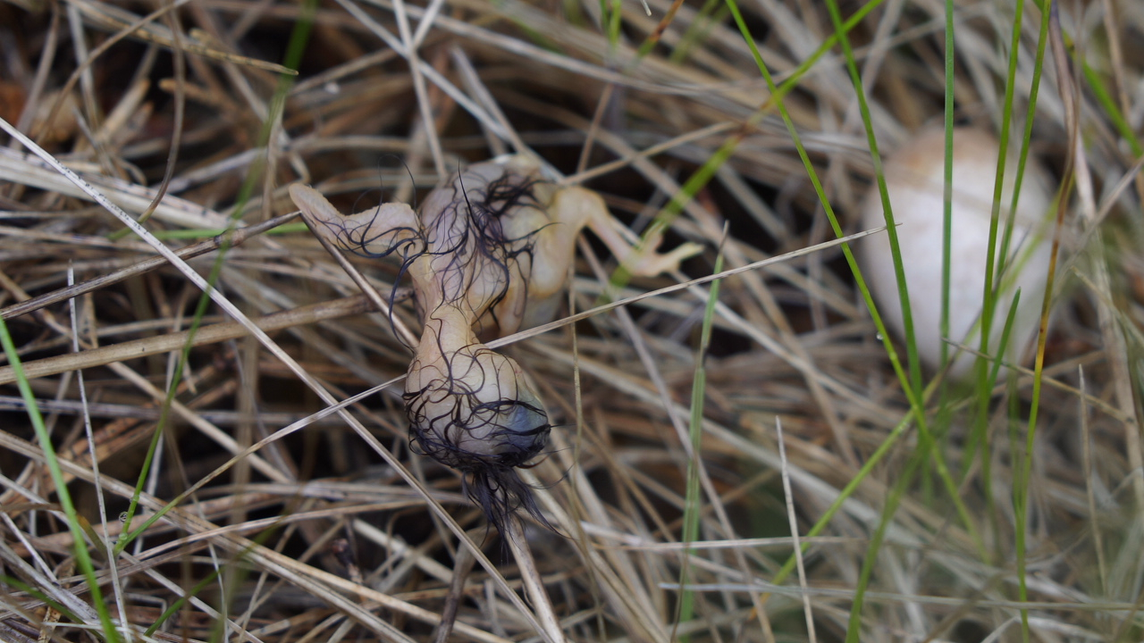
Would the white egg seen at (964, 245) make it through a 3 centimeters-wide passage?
Yes
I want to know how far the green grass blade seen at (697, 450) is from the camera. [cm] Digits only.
7.1
